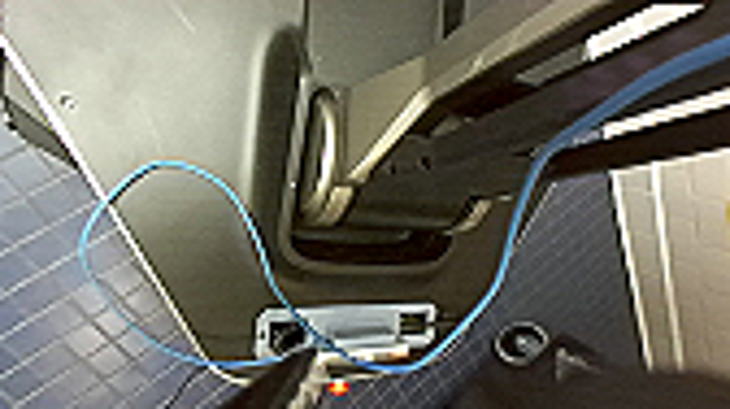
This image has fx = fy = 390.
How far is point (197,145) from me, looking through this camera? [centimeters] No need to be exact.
35 cm.
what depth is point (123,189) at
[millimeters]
320 mm.
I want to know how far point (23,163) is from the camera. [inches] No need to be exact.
21 in.
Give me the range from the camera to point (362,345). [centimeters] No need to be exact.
41 cm.
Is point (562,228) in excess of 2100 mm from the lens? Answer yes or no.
No.
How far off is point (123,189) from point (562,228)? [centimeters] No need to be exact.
111 cm.
